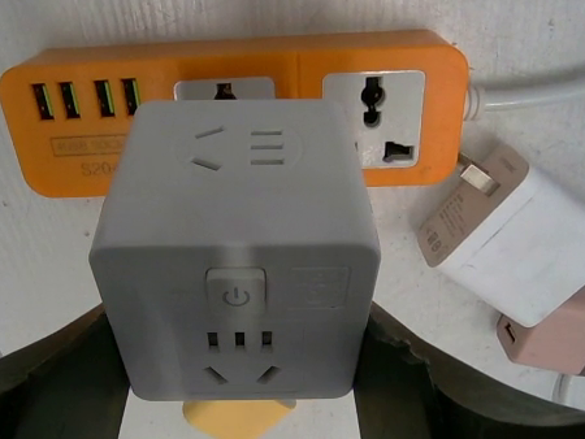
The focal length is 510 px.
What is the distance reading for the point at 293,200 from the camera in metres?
0.107

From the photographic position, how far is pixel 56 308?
25.0 cm

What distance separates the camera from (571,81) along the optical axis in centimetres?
20.2

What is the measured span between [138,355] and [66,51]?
127 millimetres

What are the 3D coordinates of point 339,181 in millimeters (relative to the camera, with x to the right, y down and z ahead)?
(10, -8, 112)

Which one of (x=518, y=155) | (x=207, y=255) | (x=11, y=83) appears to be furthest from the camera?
(x=518, y=155)

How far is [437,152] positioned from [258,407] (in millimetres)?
148

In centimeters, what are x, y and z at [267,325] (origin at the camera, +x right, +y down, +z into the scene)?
(-0.6, 2.4, 11.2)

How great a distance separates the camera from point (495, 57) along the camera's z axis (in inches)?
7.80

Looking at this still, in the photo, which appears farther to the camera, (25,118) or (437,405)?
(25,118)

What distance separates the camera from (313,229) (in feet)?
0.333

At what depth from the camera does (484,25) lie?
0.632ft

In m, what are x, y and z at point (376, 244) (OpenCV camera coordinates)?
(0.016, 0.005, 0.102)

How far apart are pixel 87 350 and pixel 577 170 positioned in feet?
0.675

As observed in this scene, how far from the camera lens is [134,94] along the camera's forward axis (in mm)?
171

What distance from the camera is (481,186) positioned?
0.199m

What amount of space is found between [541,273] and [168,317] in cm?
15.9

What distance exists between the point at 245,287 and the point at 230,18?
0.124 meters

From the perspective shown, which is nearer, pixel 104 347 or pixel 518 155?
pixel 104 347

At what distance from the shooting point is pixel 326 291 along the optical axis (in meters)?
0.106

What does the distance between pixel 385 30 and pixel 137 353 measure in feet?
0.476

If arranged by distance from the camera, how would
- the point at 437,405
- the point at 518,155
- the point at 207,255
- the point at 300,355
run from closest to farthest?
the point at 437,405, the point at 207,255, the point at 300,355, the point at 518,155

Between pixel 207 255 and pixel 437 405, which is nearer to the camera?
pixel 437 405
